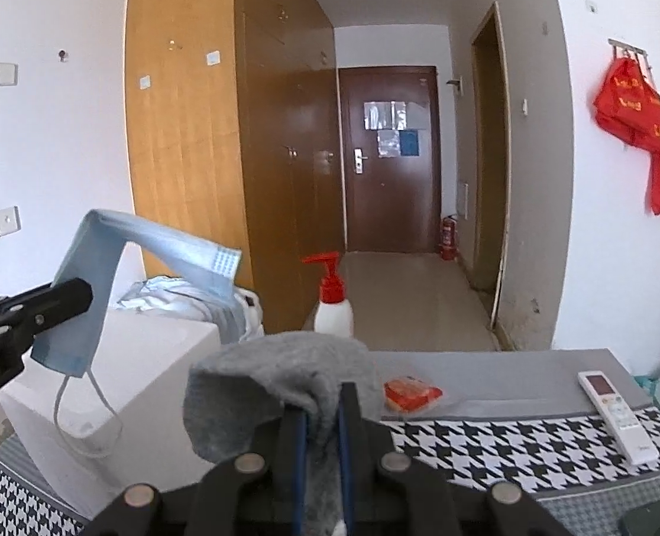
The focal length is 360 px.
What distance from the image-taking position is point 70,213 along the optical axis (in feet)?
3.77

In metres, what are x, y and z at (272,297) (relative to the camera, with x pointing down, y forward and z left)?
(0.147, 1.807, 0.287)

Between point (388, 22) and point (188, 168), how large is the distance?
3.08 metres

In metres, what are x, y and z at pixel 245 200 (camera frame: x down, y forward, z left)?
(-0.282, 1.456, 0.345)

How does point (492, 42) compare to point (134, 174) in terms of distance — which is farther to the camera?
point (492, 42)

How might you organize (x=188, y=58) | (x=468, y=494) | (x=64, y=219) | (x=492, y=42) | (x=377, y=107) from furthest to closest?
(x=377, y=107) > (x=492, y=42) > (x=188, y=58) > (x=64, y=219) > (x=468, y=494)

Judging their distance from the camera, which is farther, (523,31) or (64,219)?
(523,31)

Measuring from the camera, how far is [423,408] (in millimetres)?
406

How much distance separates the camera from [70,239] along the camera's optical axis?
115.9 centimetres

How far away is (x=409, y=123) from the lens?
3.55 meters

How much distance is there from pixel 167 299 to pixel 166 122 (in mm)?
781

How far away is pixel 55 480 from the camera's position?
22.7 centimetres

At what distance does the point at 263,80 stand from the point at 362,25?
8.268ft

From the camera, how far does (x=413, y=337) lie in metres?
2.15

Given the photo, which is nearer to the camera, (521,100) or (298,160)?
(521,100)

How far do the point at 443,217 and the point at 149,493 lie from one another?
3.96m

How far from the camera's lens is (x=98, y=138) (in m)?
1.26

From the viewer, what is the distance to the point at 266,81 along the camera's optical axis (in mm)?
1614

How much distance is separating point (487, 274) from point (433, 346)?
3.453 ft

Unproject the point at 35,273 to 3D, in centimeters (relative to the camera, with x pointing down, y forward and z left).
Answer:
(-0.5, 98.3, 105.0)

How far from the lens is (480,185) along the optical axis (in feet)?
8.37

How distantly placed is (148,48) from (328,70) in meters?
2.20

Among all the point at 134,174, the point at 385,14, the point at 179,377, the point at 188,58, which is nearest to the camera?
the point at 179,377
